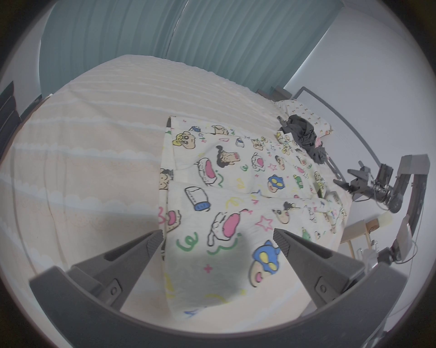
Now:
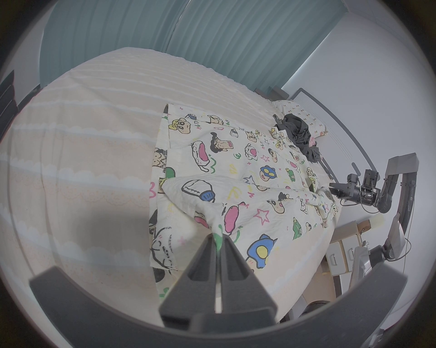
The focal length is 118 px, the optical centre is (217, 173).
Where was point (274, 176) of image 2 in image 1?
[283, 186]
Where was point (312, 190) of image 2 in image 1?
[320, 196]
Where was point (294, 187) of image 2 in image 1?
[303, 195]
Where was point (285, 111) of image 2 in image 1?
[289, 111]
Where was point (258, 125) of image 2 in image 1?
[263, 131]
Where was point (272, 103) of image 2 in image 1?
[275, 103]
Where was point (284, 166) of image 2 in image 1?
[291, 173]
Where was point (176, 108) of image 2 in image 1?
[179, 121]
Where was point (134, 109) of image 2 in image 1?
[136, 125]
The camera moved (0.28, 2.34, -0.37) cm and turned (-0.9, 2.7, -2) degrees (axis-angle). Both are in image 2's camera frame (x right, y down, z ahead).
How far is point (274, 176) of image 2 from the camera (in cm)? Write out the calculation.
In image 1: (283, 186)
Lens distortion: too large to triangulate
Depth ~ 25.4 cm
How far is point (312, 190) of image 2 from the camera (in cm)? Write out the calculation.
In image 1: (320, 196)
Lens distortion: too large to triangulate
Depth ~ 31.7 cm
